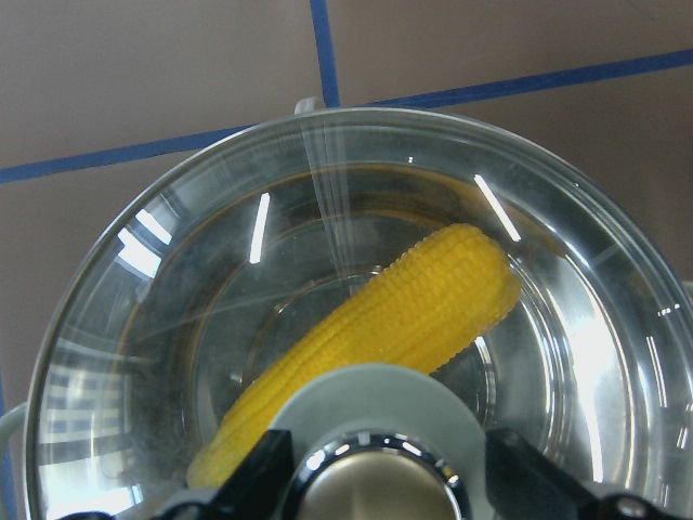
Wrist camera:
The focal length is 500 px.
1. depth of the corn
No need to be exact. Reply in plain English.
22 centimetres from the camera.
2. My camera shows the corn; should I move up or down in this frame to point straight at it? Reply in plain English.
Shift up, then it points at the corn.
3. Vertical misalignment, gripper frame, to the lid at (x=246, y=289): how much and which way? No need to be exact. Reply in plain English.
I'd say 3 centimetres up.
4. Is the gripper to the left of the corn in the image? (yes/no)
Yes
5. Determine whether the lid at (x=246, y=289) is positioned to the right of the gripper in the frame. (yes/no)
No
6. how far forward along the gripper's pointing direction is the lid at (x=246, y=289) relative to the finger tips
No need to be exact. Reply in plain English.
11 centimetres along the approach axis.
